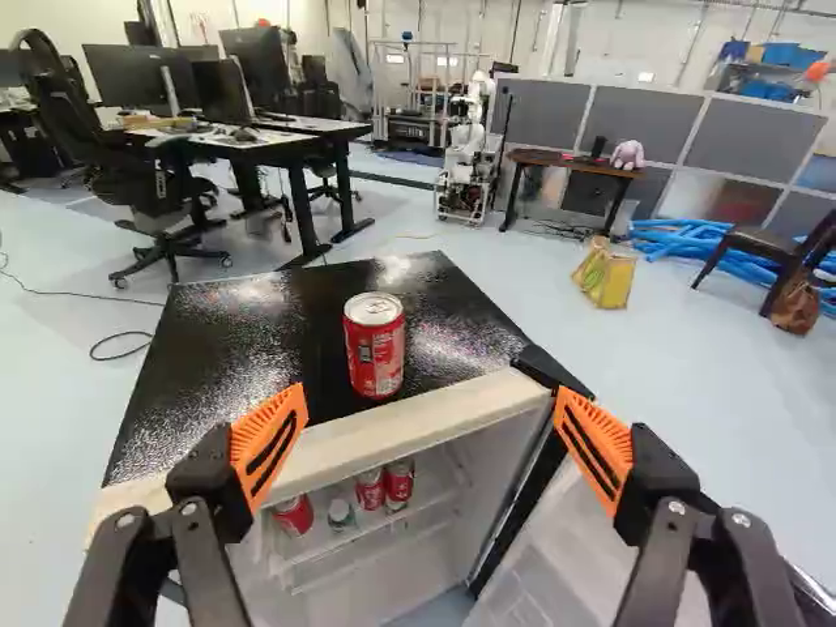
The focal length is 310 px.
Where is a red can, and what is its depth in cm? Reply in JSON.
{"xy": [375, 345], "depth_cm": 29.0}
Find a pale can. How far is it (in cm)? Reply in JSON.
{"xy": [341, 514], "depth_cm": 59.2}
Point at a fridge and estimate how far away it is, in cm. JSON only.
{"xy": [250, 320], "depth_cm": 43.5}
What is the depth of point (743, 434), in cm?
131.4
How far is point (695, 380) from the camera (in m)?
1.556
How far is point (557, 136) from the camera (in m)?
2.920
